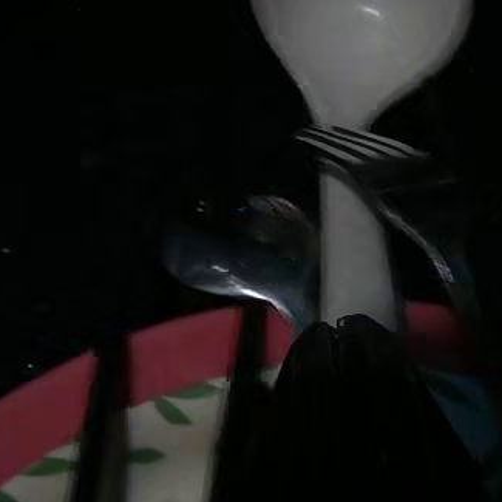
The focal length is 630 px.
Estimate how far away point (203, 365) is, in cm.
14.0
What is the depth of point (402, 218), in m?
0.136
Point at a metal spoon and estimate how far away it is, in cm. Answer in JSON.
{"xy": [258, 258], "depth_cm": 14.3}
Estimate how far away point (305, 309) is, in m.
0.129
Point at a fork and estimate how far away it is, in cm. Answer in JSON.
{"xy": [413, 192], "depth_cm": 13.9}
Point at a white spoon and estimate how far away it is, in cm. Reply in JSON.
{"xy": [362, 2], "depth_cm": 19.2}
